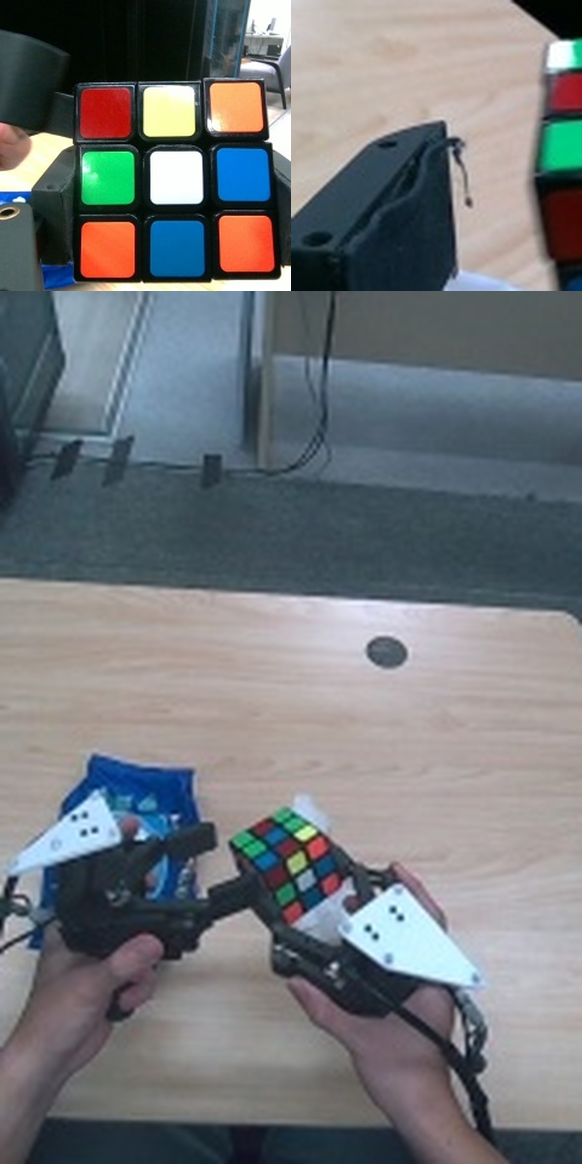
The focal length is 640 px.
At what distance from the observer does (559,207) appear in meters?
0.105

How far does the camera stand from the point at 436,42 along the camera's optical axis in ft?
1.623

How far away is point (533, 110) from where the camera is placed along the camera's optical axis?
0.462 metres

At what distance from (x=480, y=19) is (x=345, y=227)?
49.7 cm

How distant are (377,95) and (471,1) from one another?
20.5 cm

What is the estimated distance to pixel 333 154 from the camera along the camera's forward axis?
35.4 cm

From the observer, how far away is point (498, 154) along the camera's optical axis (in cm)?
40.2

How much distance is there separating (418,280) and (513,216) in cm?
27.2

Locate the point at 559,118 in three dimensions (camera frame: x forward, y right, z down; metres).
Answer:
(0.118, 0.023, -0.005)

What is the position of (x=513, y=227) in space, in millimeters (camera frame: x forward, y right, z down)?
(349, 42, 45)

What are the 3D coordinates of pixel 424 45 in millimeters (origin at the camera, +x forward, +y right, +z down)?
(486, -6, -73)

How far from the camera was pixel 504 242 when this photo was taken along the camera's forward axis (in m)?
0.336

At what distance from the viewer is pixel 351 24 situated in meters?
0.473

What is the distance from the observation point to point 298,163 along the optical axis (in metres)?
0.341

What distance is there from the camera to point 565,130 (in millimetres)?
114

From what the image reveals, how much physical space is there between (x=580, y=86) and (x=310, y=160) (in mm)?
235
